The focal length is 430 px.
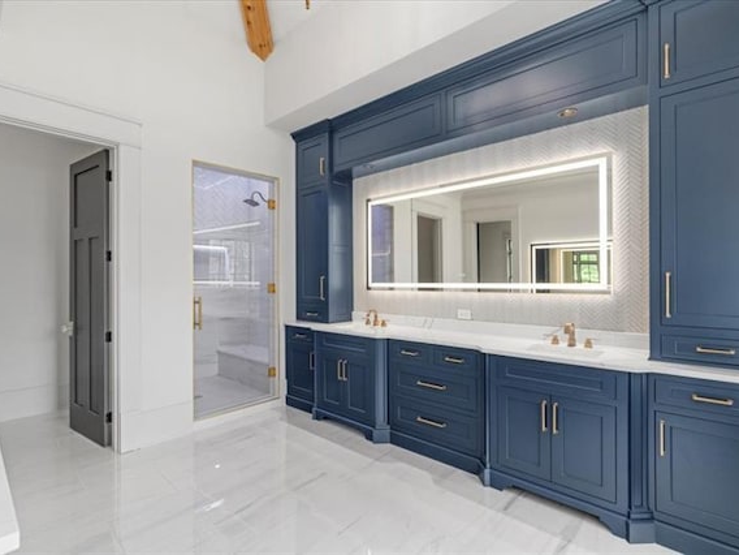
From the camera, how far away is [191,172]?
389 cm

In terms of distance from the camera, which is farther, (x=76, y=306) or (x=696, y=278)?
(x=76, y=306)

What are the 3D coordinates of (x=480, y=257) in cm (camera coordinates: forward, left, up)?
(356, -93, 17)

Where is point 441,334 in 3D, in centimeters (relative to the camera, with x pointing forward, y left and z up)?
(351, -60, -47)

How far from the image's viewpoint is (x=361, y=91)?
365cm

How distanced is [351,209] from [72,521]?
134 inches

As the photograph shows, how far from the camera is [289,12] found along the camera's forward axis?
4012 mm

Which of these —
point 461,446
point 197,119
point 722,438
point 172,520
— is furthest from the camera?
point 197,119

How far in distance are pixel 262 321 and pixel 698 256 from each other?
147 inches

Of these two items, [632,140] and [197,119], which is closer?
[632,140]

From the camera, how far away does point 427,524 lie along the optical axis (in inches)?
94.7

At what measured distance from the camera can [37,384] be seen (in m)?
4.33

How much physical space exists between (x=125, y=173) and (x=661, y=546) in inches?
171

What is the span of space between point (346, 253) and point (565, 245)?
2.20m

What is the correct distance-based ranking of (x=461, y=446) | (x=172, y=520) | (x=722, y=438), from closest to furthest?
(x=722, y=438) < (x=172, y=520) < (x=461, y=446)

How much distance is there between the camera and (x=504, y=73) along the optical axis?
2.99 meters

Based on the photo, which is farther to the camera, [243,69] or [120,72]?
[243,69]

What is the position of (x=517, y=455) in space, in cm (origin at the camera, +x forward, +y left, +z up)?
(271, -94, -113)

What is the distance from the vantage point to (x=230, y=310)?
4.29 metres

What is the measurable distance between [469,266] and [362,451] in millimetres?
1761

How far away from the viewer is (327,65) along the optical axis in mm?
3746

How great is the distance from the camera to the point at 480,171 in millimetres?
3559

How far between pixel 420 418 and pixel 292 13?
151 inches
